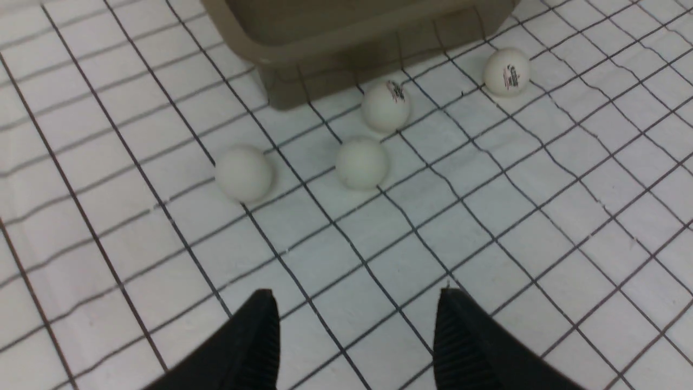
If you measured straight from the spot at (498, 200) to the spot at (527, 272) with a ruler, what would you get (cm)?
6.1 centimetres.
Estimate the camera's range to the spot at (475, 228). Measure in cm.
37.6 centimetres.
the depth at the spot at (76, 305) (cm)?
31.5 centimetres.
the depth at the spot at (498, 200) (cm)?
39.0 centimetres.
